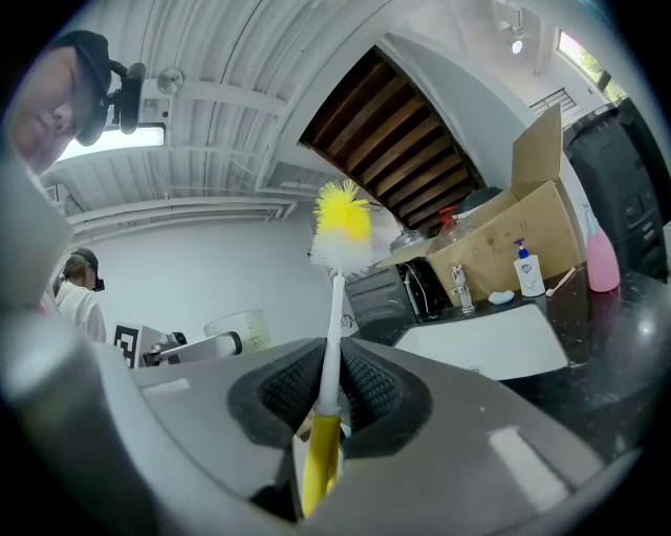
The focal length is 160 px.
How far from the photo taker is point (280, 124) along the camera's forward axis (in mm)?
1162

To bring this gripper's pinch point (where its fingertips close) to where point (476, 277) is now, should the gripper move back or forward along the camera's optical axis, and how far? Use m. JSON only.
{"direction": "forward", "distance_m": 0.354}

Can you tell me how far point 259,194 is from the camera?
2.042 metres

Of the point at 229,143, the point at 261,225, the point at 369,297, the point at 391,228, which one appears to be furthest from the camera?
the point at 391,228

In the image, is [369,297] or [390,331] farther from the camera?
[369,297]

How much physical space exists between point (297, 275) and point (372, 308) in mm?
1591

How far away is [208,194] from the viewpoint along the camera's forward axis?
1.815 m

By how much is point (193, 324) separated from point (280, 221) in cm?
200.7

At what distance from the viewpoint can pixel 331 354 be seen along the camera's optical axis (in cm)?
9.9

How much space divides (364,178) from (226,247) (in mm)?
2120

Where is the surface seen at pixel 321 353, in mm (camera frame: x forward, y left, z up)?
(97, 9, -62)

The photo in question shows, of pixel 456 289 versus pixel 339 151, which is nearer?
pixel 456 289

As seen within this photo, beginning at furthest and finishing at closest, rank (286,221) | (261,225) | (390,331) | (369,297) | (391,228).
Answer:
(391,228) > (286,221) > (261,225) > (369,297) > (390,331)

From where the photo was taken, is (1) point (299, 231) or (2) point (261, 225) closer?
(2) point (261, 225)

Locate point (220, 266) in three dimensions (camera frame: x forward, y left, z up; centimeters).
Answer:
(186.0, 153.4, -7.4)

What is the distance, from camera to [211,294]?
1674 millimetres

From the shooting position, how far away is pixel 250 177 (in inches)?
75.26

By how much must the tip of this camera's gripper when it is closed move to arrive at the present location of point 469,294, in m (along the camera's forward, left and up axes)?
(0.342, -0.473, -0.065)

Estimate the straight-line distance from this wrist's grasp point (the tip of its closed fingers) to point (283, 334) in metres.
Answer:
2.232

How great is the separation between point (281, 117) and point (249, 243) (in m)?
1.705

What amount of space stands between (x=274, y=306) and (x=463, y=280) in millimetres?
2142

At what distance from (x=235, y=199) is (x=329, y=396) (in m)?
2.391

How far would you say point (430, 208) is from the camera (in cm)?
209.0

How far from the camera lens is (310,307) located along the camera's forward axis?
236.5 centimetres

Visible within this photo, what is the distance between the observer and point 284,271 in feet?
7.698

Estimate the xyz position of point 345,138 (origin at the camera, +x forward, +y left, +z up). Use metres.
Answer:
(1.495, -0.115, 1.353)

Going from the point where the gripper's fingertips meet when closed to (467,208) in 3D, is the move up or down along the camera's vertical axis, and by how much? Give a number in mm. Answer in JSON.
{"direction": "up", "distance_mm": 449}
